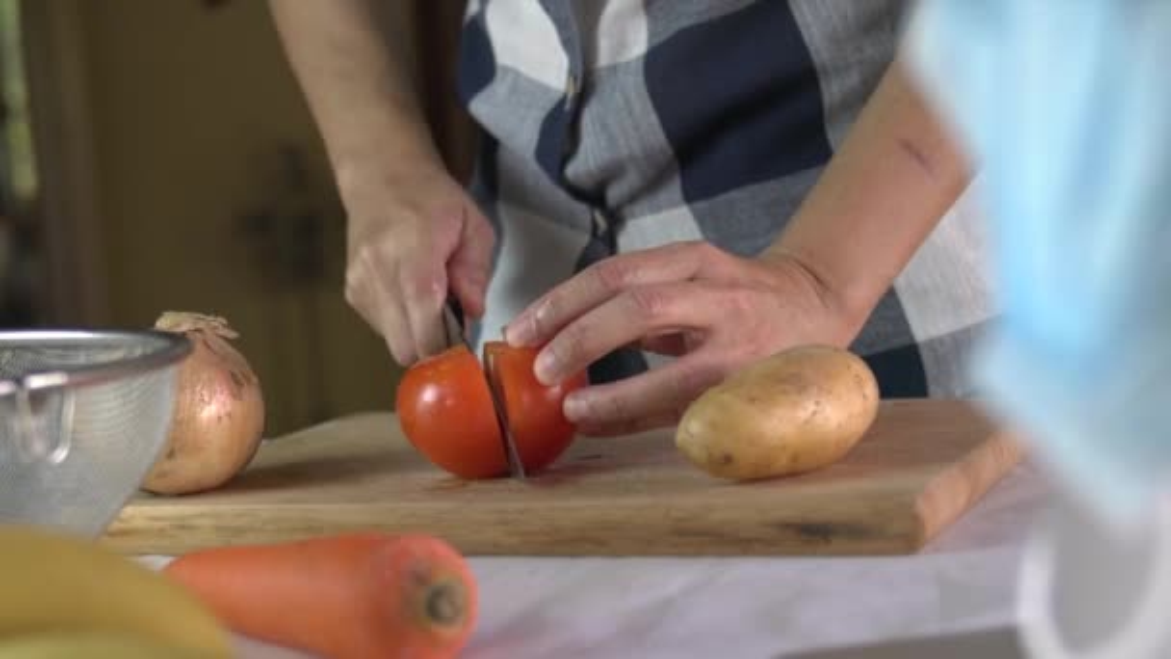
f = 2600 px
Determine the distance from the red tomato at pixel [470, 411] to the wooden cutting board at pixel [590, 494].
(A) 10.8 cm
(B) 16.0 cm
A
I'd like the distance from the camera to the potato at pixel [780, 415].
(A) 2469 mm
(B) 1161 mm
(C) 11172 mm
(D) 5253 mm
B
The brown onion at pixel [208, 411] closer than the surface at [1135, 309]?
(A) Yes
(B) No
B
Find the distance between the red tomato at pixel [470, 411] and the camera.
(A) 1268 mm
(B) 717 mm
A
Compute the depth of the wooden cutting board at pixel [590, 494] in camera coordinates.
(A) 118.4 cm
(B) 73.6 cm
A
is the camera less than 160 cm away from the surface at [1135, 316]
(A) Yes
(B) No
A
